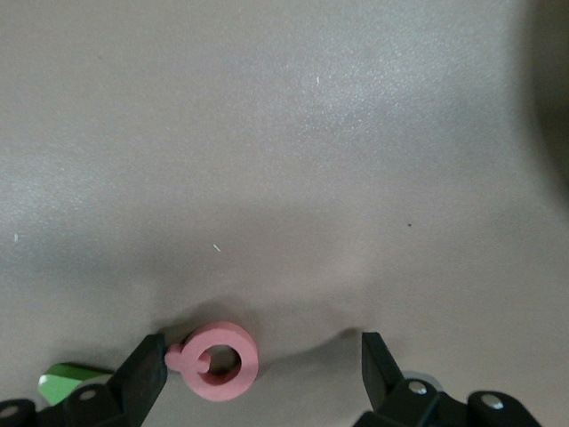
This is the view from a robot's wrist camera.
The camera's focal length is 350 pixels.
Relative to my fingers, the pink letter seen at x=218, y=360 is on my left.
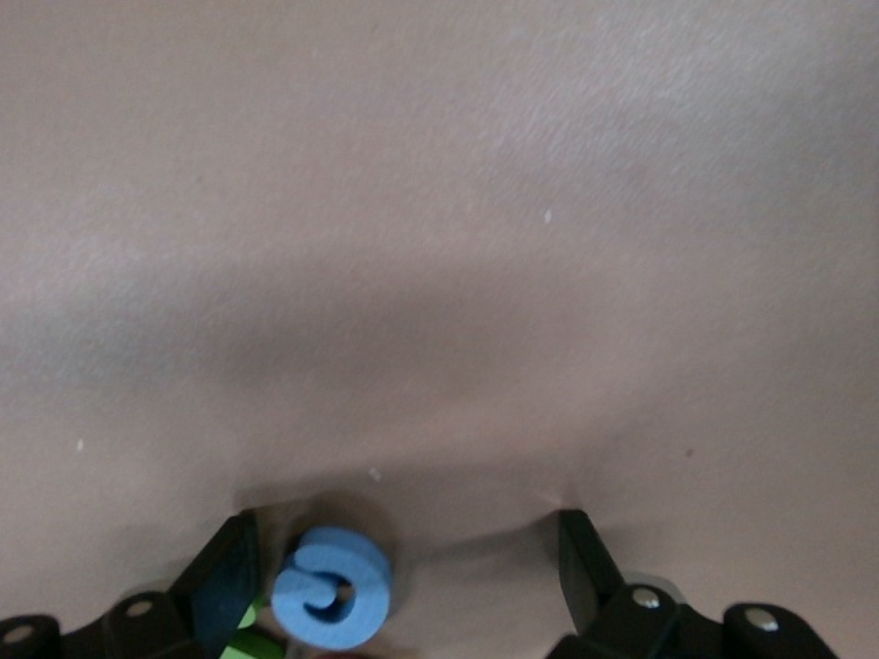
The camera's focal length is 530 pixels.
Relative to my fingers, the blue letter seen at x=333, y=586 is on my left.
